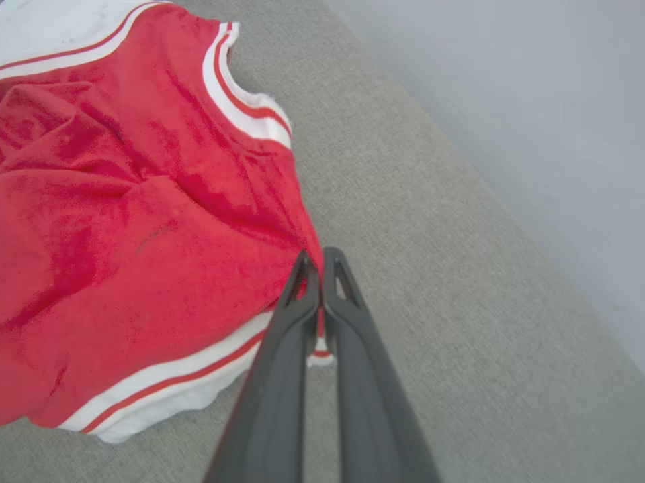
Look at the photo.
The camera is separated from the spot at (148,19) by 226 mm.
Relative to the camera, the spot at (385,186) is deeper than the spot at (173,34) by 69 mm.
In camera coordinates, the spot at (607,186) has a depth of 374 mm.
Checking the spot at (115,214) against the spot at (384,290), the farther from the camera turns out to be the spot at (384,290).
